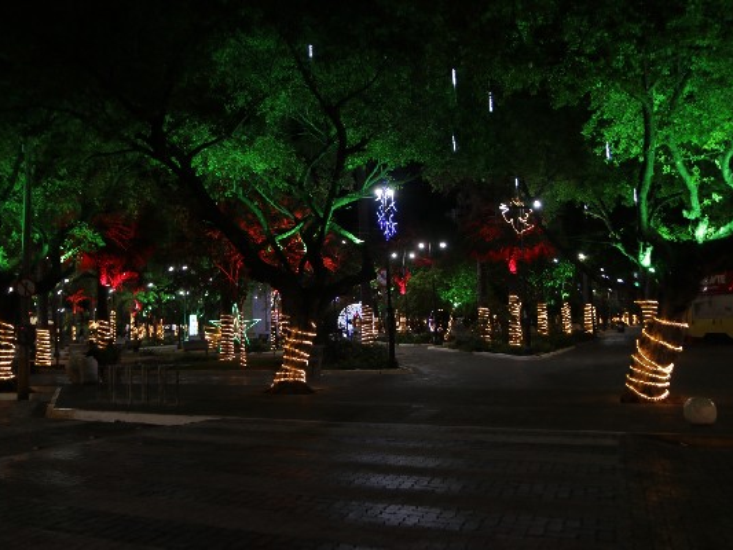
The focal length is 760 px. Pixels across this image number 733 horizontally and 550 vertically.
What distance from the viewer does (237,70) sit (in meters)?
19.3

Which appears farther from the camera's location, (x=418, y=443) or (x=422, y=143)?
(x=422, y=143)

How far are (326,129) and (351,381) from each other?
8373 mm

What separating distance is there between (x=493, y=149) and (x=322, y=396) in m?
10.5

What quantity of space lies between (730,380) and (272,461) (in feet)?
53.2

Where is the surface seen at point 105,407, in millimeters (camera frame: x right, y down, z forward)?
(-6314, 3207, 18197)

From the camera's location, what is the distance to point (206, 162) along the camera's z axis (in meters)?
22.7

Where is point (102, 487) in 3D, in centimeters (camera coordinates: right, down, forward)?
(-334, 269, 952)

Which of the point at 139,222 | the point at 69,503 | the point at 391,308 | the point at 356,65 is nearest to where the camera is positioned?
the point at 69,503

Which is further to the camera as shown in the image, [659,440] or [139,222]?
[139,222]

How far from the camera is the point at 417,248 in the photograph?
62.5m

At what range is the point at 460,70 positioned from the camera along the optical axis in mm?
19769

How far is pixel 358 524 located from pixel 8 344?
2066cm

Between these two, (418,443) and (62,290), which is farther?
(62,290)

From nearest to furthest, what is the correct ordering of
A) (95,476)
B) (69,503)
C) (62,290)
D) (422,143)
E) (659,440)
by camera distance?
(69,503), (95,476), (659,440), (422,143), (62,290)

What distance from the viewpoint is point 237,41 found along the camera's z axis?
18412 mm

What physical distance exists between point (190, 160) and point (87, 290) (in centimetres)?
5059

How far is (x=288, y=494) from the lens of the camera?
8934 millimetres

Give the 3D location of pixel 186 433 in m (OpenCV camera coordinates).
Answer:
(-3.41, 3.01, 14.28)

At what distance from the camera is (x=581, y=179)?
2450 centimetres

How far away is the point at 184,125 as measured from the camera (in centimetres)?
2025

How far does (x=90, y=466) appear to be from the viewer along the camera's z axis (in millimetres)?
10970

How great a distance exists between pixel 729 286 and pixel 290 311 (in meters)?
32.5
